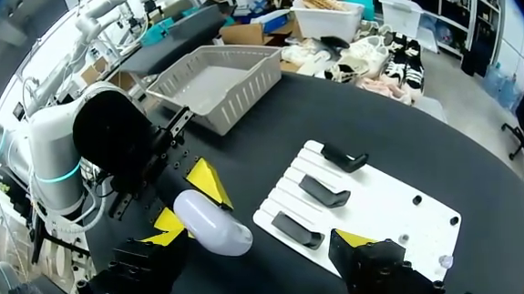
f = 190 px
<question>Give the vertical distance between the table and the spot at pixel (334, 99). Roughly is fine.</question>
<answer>It's 0 cm up.</answer>
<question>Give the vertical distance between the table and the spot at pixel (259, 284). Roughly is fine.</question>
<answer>It's 0 cm up.</answer>
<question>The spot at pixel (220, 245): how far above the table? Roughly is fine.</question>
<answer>It's 17 cm up.</answer>
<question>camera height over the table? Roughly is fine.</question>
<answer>It's 26 cm up.</answer>
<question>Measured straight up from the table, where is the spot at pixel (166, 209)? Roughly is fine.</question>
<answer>Its height is 16 cm.</answer>
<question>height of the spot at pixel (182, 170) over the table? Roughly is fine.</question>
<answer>Its height is 16 cm.</answer>
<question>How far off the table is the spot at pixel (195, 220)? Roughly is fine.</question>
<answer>Its height is 17 cm.</answer>
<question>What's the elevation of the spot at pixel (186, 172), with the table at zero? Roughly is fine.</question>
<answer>It's 16 cm up.</answer>
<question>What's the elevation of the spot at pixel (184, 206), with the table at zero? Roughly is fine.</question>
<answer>It's 17 cm up.</answer>
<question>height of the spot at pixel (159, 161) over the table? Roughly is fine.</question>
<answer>It's 16 cm up.</answer>
